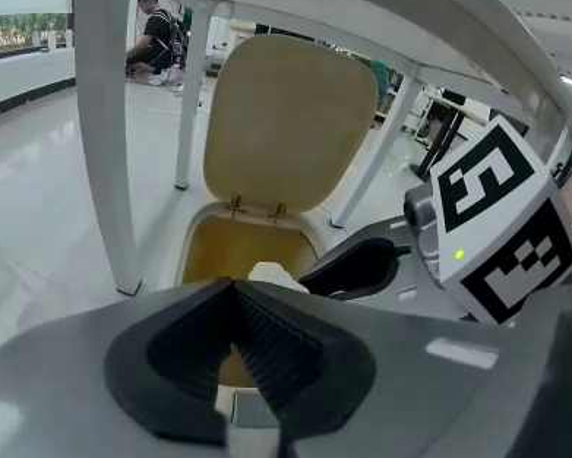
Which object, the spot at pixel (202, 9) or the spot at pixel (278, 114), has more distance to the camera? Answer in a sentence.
I'd go with the spot at pixel (202, 9).
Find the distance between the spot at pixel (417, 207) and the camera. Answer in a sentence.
It's 15.4 cm away.
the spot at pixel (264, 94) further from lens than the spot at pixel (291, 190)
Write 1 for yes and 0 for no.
0
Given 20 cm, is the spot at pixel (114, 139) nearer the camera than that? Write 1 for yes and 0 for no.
0
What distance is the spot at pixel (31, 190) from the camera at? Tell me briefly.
Close to 51.9 cm.
